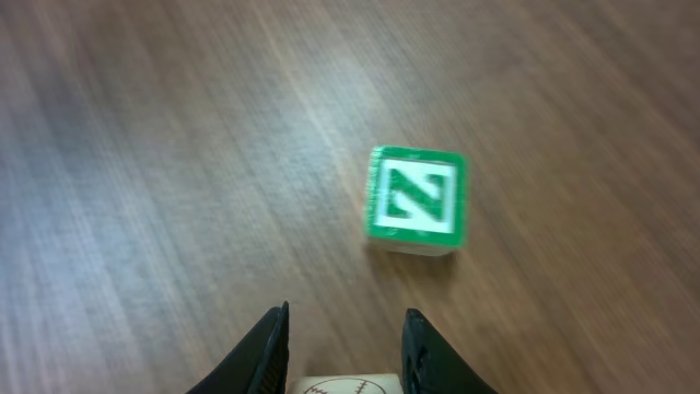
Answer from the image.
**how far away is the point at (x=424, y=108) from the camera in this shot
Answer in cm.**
Roughly 15.1 centimetres.

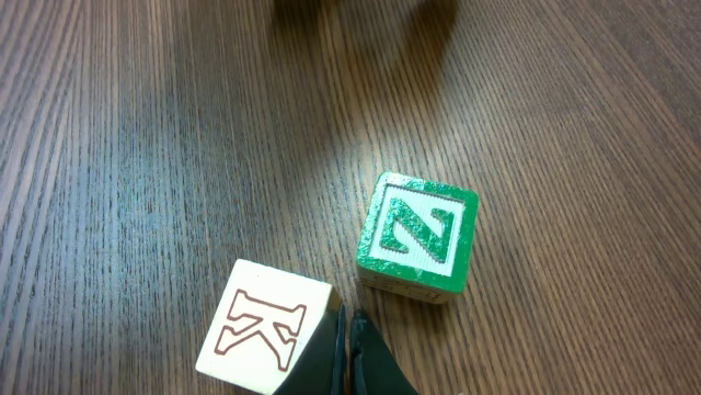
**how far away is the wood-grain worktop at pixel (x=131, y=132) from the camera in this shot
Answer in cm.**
Roughly 15.4 centimetres.

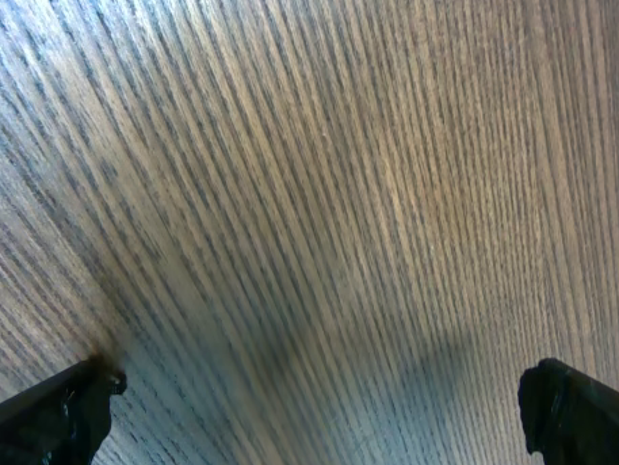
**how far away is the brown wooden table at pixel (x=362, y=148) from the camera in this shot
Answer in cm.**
Roughly 9.8 centimetres.

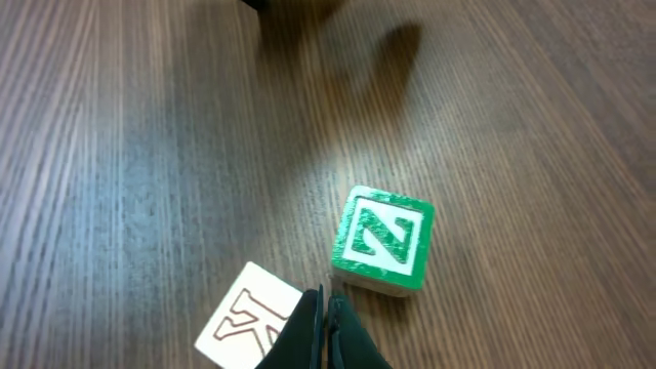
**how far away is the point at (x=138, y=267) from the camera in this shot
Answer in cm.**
Roughly 14.1 centimetres.

